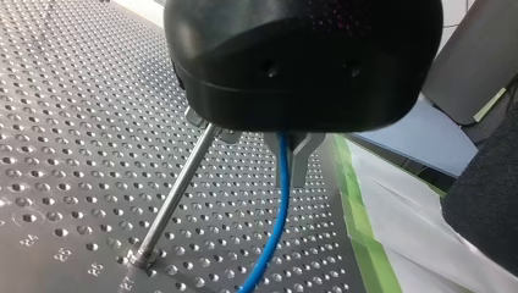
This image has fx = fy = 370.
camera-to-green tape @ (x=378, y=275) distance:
15.1 inches.
